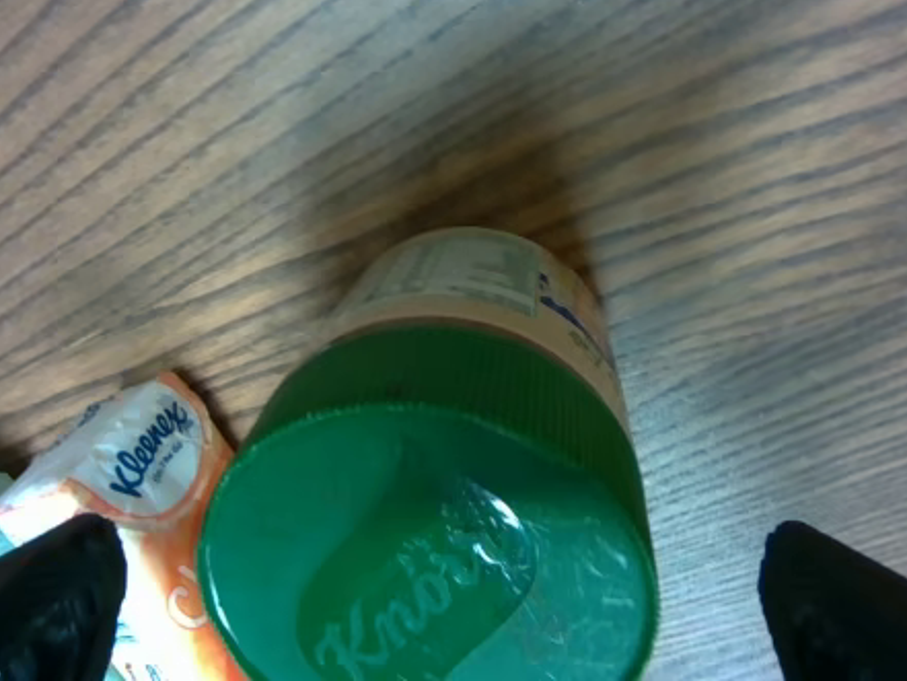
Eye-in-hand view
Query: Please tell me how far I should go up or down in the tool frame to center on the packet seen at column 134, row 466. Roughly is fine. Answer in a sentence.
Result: The up/down offset of the packet seen at column 134, row 466 from the tool axis, in gripper coordinates, is 27 millimetres down.
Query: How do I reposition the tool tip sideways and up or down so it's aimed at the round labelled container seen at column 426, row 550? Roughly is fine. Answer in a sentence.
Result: Shift it 2 millimetres to the left and 5 millimetres up.
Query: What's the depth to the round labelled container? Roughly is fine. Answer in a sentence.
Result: The round labelled container sits about 88 millimetres away.
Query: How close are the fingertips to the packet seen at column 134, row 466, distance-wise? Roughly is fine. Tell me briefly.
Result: Something like 94 millimetres.
